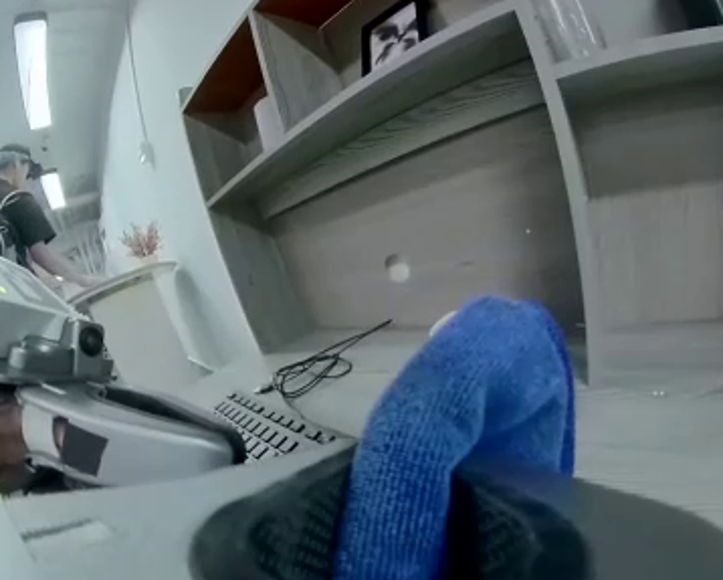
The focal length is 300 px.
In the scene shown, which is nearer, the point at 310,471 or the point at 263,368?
the point at 310,471

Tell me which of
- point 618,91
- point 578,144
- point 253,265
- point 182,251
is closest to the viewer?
point 618,91

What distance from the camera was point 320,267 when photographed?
2.116 feet

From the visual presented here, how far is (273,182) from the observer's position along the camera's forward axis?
0.583 m

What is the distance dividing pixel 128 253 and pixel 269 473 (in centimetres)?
183.1

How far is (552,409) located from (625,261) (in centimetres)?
30.7

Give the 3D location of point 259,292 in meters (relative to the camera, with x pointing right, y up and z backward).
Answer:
(-0.227, -0.004, -0.671)

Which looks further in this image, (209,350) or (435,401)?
(209,350)

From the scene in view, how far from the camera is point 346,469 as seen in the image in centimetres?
8.2

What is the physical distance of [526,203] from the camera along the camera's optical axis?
1.111 feet

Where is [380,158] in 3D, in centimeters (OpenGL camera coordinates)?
(2.6, 19.7, -43.6)

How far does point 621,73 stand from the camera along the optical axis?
0.156m

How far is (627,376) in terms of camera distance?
0.220 meters

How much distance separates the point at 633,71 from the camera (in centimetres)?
15.0

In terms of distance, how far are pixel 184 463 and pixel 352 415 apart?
0.790 ft

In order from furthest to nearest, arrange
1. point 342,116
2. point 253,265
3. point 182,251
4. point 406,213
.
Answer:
point 182,251, point 253,265, point 406,213, point 342,116

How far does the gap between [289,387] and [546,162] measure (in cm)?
47.3

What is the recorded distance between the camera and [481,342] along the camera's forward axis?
0.092m

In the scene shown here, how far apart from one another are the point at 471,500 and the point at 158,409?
165mm

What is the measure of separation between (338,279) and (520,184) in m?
0.393

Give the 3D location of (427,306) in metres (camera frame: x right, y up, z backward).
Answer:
(0.109, -0.027, -0.500)

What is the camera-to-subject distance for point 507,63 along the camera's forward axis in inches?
10.58

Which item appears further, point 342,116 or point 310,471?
point 342,116
